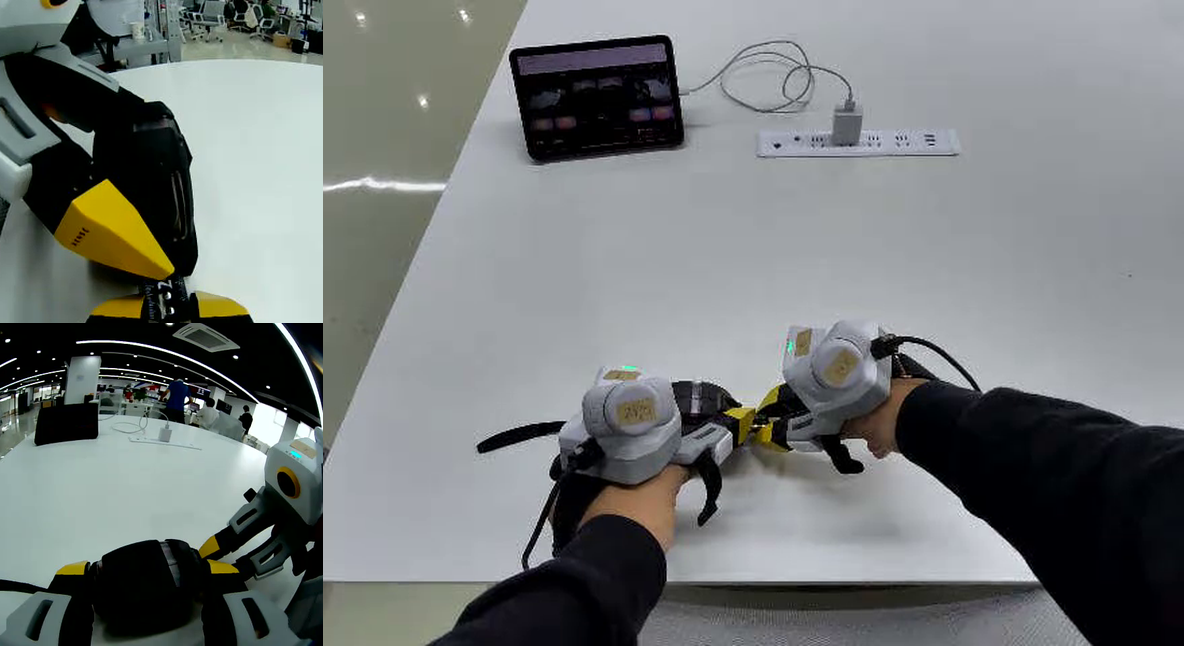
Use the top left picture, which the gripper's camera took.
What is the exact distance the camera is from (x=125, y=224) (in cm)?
8.5

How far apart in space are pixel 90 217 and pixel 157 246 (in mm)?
31

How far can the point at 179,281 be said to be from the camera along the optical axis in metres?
0.113

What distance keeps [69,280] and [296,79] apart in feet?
1.544

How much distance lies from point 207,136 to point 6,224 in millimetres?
217

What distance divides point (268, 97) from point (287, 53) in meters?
3.949

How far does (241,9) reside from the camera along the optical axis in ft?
12.528

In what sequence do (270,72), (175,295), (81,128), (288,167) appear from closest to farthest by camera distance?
(175,295) < (81,128) < (288,167) < (270,72)

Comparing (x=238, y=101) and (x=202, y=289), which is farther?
(x=238, y=101)

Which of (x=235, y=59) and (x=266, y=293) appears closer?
(x=266, y=293)

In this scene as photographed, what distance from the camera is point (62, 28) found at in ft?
0.399

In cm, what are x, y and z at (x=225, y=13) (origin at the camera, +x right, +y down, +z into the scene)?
(131.4, -316.0, 396.0)

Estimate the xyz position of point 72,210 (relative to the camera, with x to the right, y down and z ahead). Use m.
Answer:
(-0.032, 0.017, 0.077)

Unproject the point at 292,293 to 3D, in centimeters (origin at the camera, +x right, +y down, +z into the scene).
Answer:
(8.1, 7.8, 10.6)

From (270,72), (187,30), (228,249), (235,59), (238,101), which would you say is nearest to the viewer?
(228,249)

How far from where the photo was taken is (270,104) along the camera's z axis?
11.12 inches

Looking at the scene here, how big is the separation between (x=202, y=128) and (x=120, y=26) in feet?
3.179

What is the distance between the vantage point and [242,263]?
127 mm

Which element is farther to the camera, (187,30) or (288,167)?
(187,30)

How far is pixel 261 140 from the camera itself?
0.730 feet

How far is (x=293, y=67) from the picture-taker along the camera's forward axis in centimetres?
43.1

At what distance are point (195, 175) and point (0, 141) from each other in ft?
0.496

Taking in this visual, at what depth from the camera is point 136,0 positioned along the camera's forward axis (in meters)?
0.916
